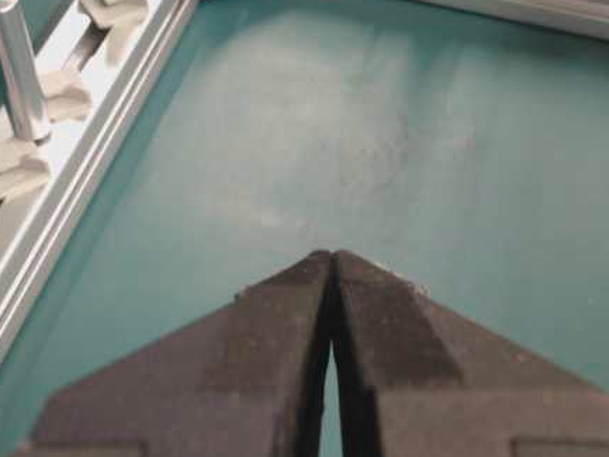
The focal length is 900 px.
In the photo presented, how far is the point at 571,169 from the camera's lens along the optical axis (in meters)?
0.323

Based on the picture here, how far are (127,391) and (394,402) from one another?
26 mm

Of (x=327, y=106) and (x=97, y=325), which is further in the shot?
(x=327, y=106)

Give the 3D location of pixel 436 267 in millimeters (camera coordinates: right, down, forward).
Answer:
(43, 13, 293)

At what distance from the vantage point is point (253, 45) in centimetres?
35.7

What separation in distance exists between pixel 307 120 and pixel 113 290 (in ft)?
0.327

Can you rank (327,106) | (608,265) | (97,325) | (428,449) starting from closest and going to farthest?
(428,449)
(97,325)
(608,265)
(327,106)

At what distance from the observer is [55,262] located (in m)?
0.284

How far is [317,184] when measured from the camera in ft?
1.026

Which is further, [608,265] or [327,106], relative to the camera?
[327,106]

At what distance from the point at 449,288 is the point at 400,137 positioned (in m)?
0.068

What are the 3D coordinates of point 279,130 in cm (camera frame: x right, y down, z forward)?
(-0.9, -3.6, 32.8)

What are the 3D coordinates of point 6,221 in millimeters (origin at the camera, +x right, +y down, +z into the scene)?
(-87, -2, 260)

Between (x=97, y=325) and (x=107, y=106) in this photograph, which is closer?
(x=97, y=325)

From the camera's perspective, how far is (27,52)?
25.6cm

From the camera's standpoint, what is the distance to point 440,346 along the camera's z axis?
0.099 metres

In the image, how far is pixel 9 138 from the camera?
27.7cm

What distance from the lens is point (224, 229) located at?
0.979 feet

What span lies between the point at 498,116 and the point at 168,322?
0.492 feet

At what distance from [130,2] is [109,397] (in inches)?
10.10

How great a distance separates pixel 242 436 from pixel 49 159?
0.214 metres

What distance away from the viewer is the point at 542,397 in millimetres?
83

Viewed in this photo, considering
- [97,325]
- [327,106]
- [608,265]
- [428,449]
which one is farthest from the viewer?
[327,106]
